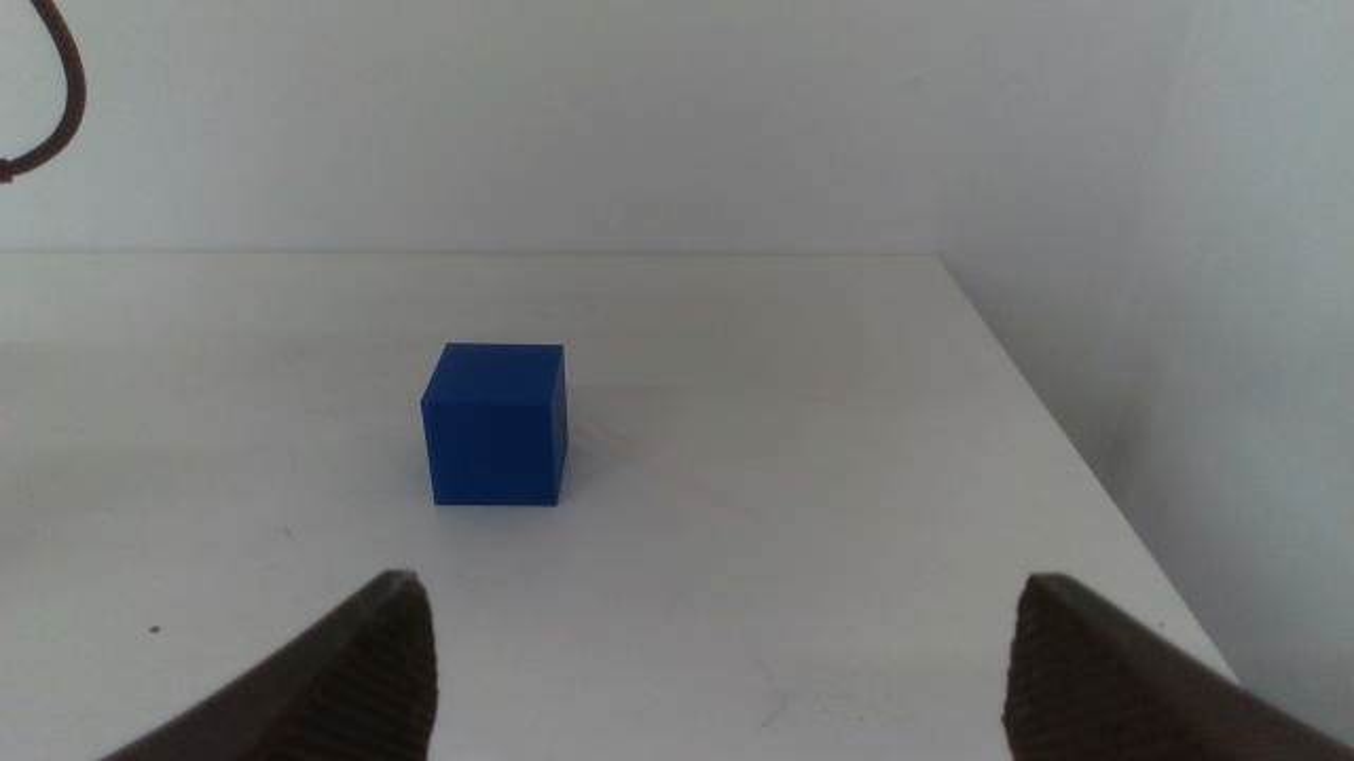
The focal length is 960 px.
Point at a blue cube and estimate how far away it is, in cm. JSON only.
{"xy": [496, 415], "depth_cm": 38.3}
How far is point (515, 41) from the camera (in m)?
0.596
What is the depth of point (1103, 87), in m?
0.622
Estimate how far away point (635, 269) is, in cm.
63.9
